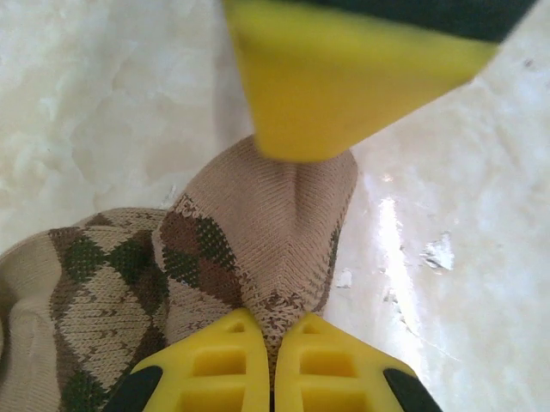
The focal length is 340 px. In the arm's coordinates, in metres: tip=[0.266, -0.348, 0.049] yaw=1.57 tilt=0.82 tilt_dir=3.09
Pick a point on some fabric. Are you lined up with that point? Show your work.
Fabric: pixel (101, 291)
Spot straight below the gripper: (266, 333)
Error right in the picture ≈ -0.053 m
Error up in the picture ≈ 0.012 m
Picture right, in the arm's axes = (cos(yaw), sin(yaw)) = (cos(1.57), sin(1.57)) = (0.001, 1.000)
Picture up, in the arm's axes = (-sin(yaw), cos(yaw)) = (-1.000, 0.001)
Move = error right × picture right + error up × picture up = -0.053 × (0.001, 1.000) + 0.012 × (-1.000, 0.001) = (-0.012, -0.053) m
Goal = tip + move = (0.266, -0.348) + (-0.012, -0.053) = (0.254, -0.401) m
Length of the move = √((-0.012)² + (-0.053)²) = 0.054 m
Lined up (within 0.02 m)? 0.054 ≥ 0.02, so no
